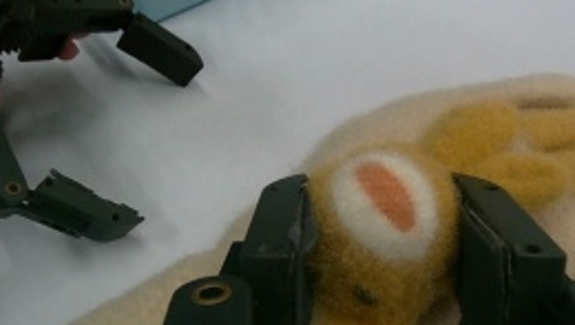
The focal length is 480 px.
Determine the additional camera distance of the spot at (394, 25) over the spot at (65, 189). Use a full sentence.

The additional distance from the camera to the spot at (394, 25), beyond the spot at (65, 189), is 100 mm.

Tell me which of the spot at (113, 195) and the spot at (120, 231) sits nearer to the lens. Use a full sentence.

Out of the spot at (113, 195) and the spot at (120, 231), closest to the camera is the spot at (120, 231).

Estimate how far from the lens the spot at (228, 38) is. Use a full sentence.

The distance between the lens and the spot at (228, 38) is 298 mm.

What depth would a depth sensor at the camera report for the spot at (392, 248)? Use a full sentence.

The depth of the spot at (392, 248) is 81 mm.

Report the point-to-point distance between the spot at (392, 248) and the spot at (65, 189). Use a full sentence.

distance from the spot at (392, 248) to the spot at (65, 189) is roughly 152 mm

